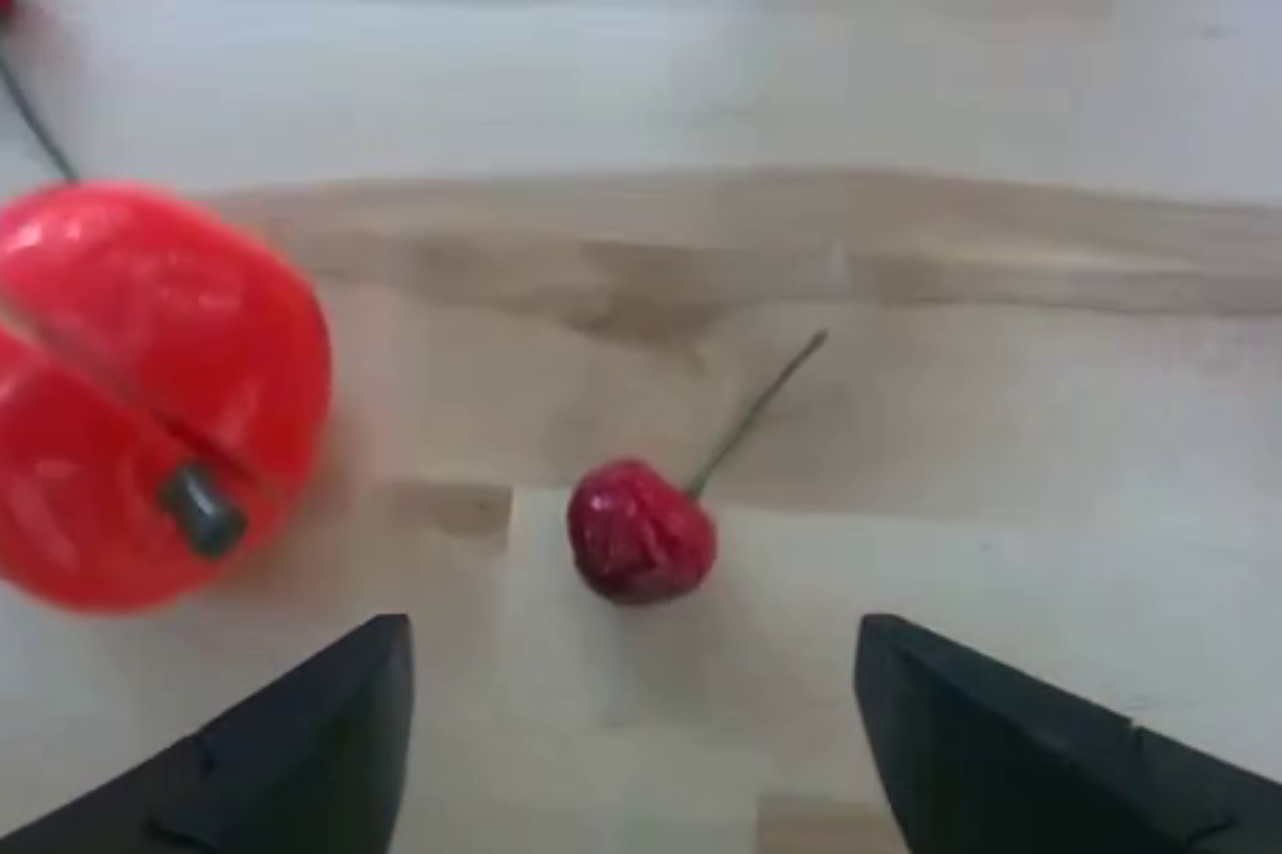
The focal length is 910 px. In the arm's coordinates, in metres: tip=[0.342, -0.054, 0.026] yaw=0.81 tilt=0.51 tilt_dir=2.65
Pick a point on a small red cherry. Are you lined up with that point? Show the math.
Small red cherry: at (641, 531)
Where the gripper would land: (675, 642)
Gap right in the image ≈ -0.004 m
Gap up in the image ≈ 0.016 m
Image right, in the arm's axes = (cos(yaw), sin(yaw)) = (cos(0.81), sin(0.81)) = (0.689, 0.724)
Image up, in the arm's axes = (-sin(yaw), cos(yaw)) = (-0.724, 0.689)
Move = gap right * image right + gap up * image up = -0.004 * (0.689, 0.724) + 0.016 * (-0.724, 0.689) = (-0.014, 0.008) m
Goal = tip + move = (0.342, -0.054) + (-0.014, 0.008) = (0.328, -0.046) m
Length of the move = sqrt((-0.014)^2 + 0.008^2) = 0.016 m
Lined up (within 0.02 m)? 0.016 < 0.02, so yes
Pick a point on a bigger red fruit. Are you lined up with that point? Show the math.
Bigger red fruit: at (104, 392)
Where the gripper would land: (675, 642)
Gap right in the image ≈ -0.068 m
Gap up in the image ≈ 0.032 m
Image right, in the arm's axes = (cos(yaw), sin(yaw)) = (cos(0.81), sin(0.81)) = (0.689, 0.724)
Image up, in the arm's axes = (-sin(yaw), cos(yaw)) = (-0.724, 0.689)
Move = gap right * image right + gap up * image up = -0.068 * (0.689, 0.724) + 0.032 * (-0.724, 0.689) = (-0.070, -0.027) m
Goal = tip + move = (0.342, -0.054) + (-0.070, -0.027) = (0.272, -0.081) m
Length of the move = sqrt((-0.070)^2 + (-0.027)^2) = 0.075 m
Lined up (within 0.02 m)? 0.075 >= 0.02, so no
